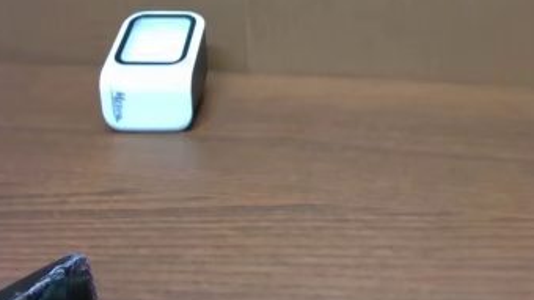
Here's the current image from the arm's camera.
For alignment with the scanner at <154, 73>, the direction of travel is left.
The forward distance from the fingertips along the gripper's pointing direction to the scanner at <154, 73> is 38.3 cm.
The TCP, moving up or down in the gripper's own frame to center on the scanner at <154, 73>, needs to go 11.2 cm down.
